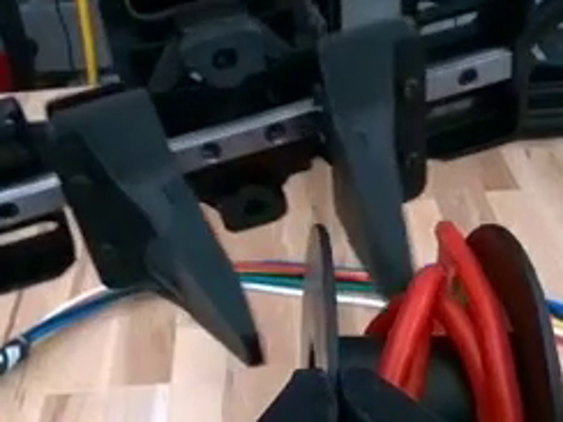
The distance between the lens and the point at [511, 282] is 5 inches.
The distance between the lens and the point at [490, 56] is 9 inches.
The distance between the lens and the point at [28, 81] is 100 inches.
The distance between the lens and the point at [368, 411] is 3 inches.
